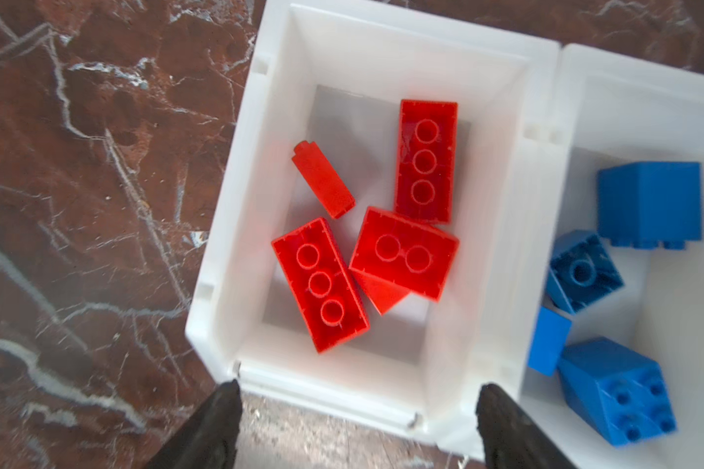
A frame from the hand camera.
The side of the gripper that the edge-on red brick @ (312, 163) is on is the left.
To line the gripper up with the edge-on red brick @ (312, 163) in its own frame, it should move 0.8 inches to the left and 1.0 inches up.
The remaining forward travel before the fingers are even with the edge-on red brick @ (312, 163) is 4.3 inches.
